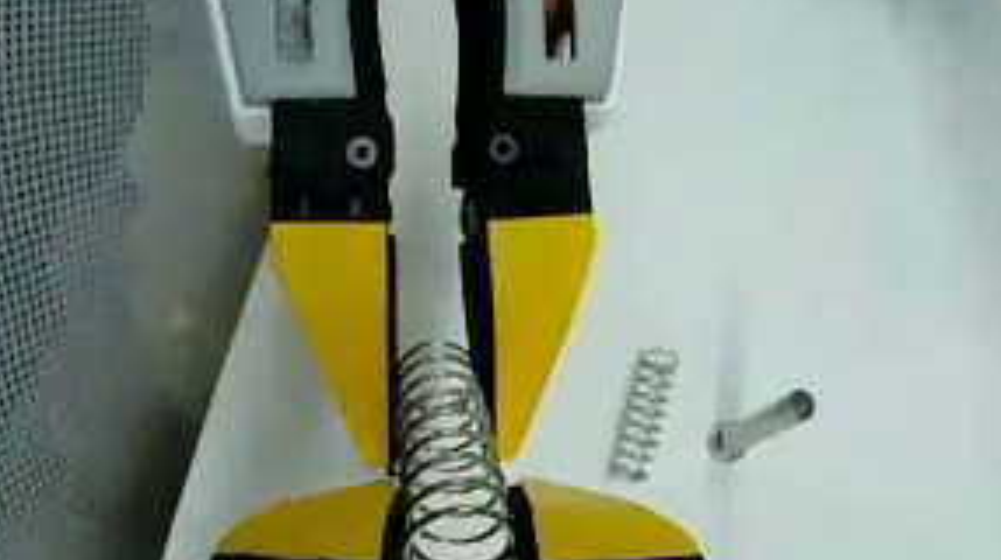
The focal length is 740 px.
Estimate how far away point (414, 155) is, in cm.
32.5
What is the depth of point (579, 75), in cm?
14.1
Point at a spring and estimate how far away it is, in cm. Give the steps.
Pixel: (446, 442)
Endpoints: (396, 468), (494, 460)
Span in the image = √((494 − 396)² + (468 − 460)²) = 98 px
Physical span ≈ 1.7 cm
Depth = focal length × physical span / span in the image = 740 × 1.7 / 98 = 12.8 cm
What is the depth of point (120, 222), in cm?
25.8
